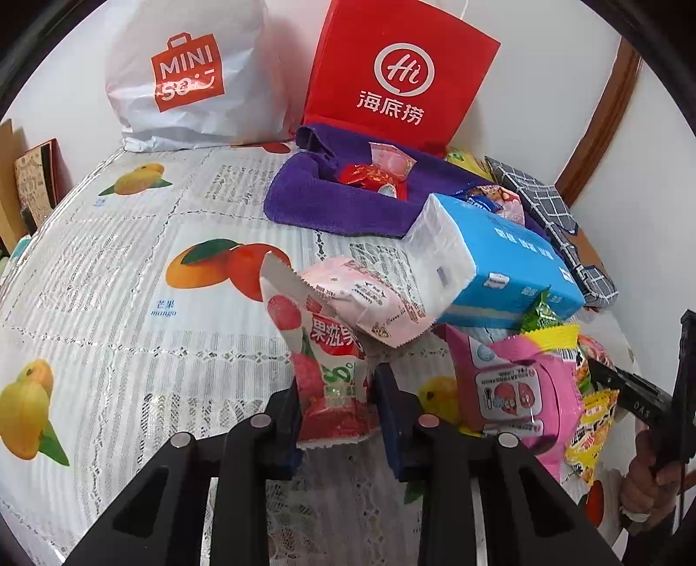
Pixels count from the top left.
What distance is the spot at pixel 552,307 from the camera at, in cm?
Its depth is about 16.6 centimetres.
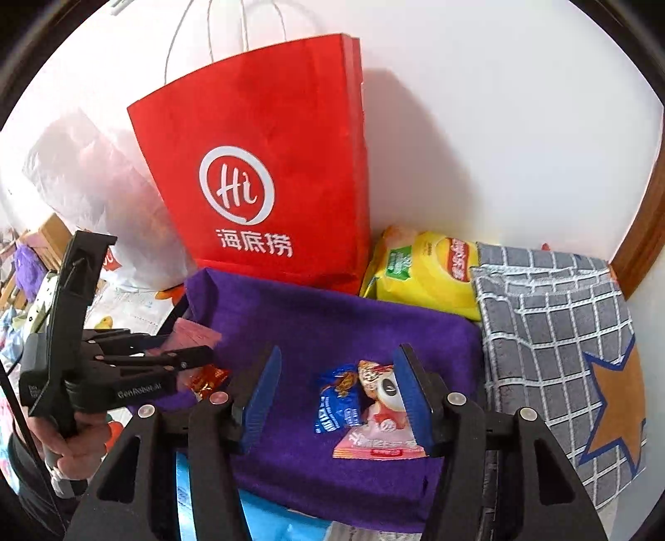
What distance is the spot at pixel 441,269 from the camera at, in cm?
Its depth is about 27.2 centimetres.
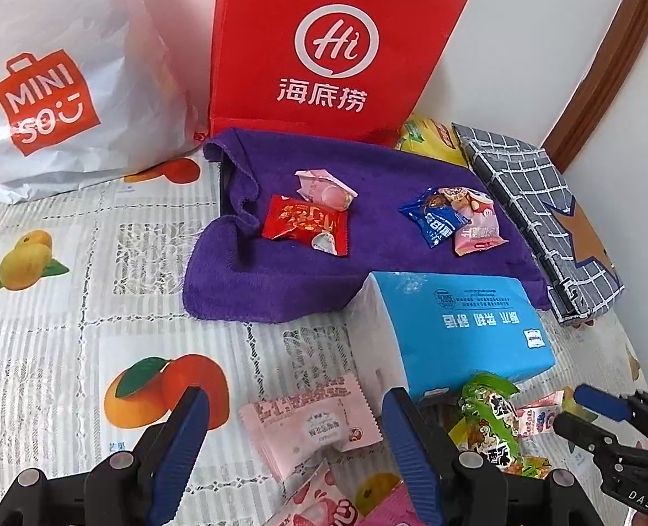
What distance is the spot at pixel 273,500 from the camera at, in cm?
Its depth is about 15.9 centimetres.
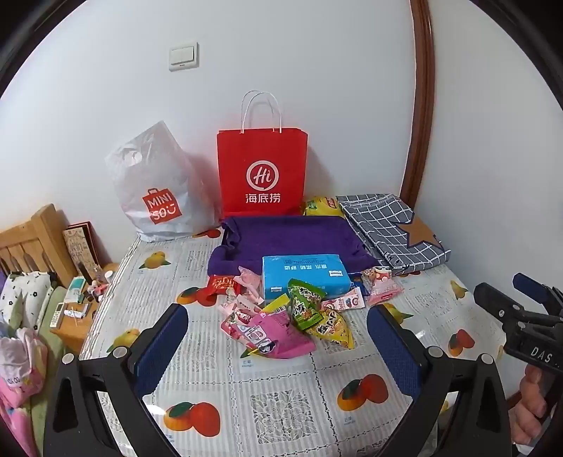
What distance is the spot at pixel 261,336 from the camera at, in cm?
Its depth is about 27.1 centimetres.
